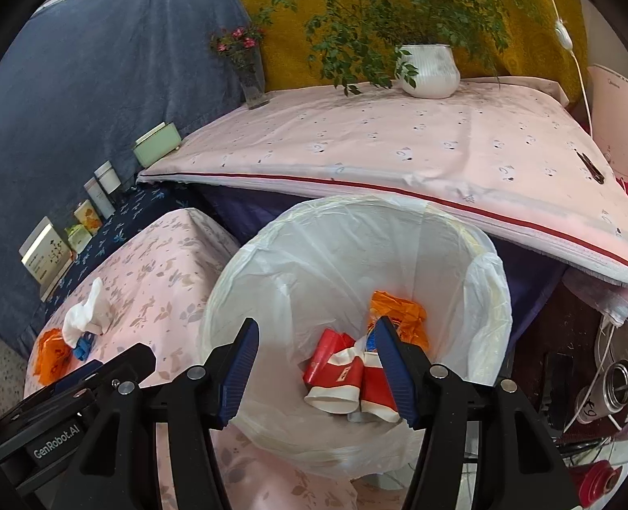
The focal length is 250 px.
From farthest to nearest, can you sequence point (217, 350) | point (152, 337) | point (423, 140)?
1. point (423, 140)
2. point (152, 337)
3. point (217, 350)

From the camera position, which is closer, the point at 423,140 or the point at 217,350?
the point at 217,350

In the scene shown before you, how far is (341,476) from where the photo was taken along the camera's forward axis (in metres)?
0.097

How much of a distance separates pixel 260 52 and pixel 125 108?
627 mm

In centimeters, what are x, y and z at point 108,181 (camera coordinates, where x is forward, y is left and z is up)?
(73.9, 83.1, 30.5)

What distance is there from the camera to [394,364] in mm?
88

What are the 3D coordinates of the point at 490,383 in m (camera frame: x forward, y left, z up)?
(0.104, -0.101, -0.073)

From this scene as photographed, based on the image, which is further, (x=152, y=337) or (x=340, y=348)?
(x=340, y=348)

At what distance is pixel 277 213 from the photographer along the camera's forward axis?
683mm

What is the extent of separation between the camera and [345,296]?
1.146 ft

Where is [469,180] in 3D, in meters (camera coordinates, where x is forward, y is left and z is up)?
(0.203, -0.149, 0.073)

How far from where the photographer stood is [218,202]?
2.616 feet

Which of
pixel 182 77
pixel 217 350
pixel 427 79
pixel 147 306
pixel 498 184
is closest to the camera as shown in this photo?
pixel 217 350

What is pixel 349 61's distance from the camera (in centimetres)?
42.0

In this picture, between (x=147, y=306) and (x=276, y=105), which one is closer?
(x=147, y=306)

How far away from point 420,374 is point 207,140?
2.757 feet

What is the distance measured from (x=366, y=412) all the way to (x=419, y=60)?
646 millimetres

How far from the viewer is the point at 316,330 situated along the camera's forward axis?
1.215 ft

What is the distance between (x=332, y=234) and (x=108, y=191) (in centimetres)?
100.6

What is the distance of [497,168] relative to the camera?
0.687ft

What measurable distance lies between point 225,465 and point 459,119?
530mm

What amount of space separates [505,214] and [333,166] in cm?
19.4

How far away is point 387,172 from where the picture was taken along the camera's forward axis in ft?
0.808
